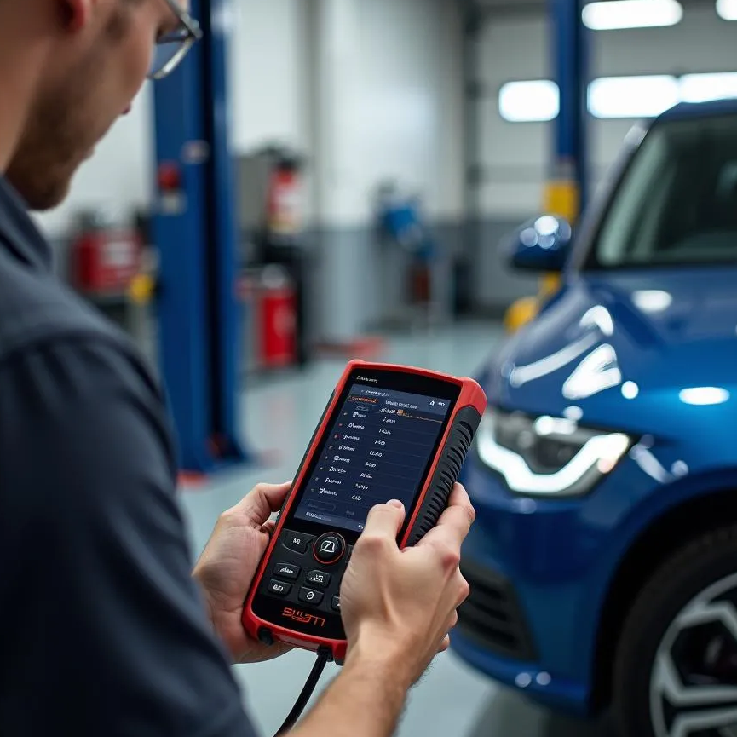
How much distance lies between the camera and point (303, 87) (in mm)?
10175

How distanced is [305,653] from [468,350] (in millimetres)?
8615

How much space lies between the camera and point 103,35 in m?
0.75

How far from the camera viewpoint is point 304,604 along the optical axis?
101 cm

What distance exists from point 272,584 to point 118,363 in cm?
47

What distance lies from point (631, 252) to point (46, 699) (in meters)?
2.53

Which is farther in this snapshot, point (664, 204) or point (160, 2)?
point (664, 204)

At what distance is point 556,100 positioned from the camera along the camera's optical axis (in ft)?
19.6

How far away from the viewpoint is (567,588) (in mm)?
2114

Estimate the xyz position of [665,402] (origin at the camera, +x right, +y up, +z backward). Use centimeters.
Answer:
(55, -6, -207)

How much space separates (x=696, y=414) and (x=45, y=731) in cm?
164

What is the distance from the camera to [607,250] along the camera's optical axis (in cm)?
294

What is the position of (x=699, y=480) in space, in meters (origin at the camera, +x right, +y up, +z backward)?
(0.59, -0.20, -2.02)

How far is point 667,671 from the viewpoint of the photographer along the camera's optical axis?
209 centimetres

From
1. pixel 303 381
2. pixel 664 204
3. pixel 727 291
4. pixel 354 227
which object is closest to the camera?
pixel 727 291

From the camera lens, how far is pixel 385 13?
11431 mm

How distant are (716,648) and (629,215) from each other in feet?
4.36

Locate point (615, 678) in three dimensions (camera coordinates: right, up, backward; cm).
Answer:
(47, -59, -214)

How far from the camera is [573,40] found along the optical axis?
19.3ft

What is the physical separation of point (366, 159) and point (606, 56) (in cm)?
307

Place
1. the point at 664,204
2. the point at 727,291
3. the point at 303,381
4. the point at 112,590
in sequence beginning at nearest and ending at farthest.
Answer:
1. the point at 112,590
2. the point at 727,291
3. the point at 664,204
4. the point at 303,381

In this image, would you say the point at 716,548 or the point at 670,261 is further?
the point at 670,261

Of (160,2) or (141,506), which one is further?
(160,2)
